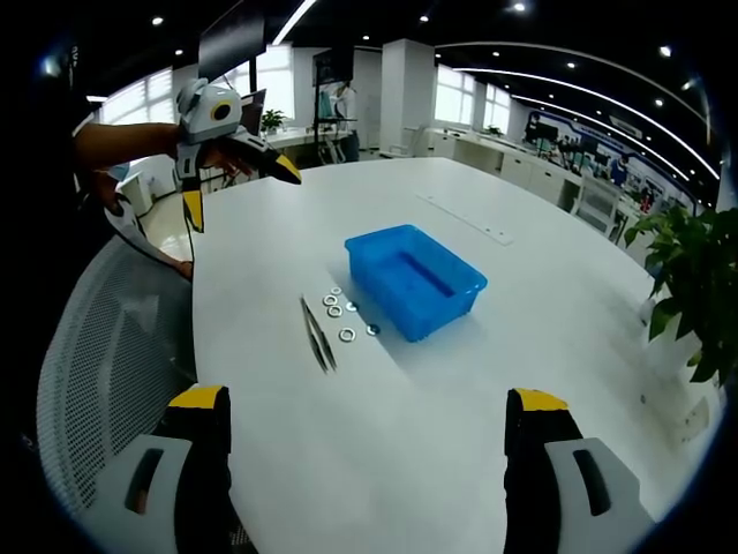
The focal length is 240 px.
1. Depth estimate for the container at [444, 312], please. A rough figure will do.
26 centimetres
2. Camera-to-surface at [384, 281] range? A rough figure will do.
28 centimetres
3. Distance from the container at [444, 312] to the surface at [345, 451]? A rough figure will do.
17 centimetres
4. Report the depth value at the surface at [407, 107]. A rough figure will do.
353 centimetres
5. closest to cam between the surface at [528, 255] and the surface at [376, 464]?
The surface at [376, 464]
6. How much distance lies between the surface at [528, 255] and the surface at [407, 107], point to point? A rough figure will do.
437 centimetres
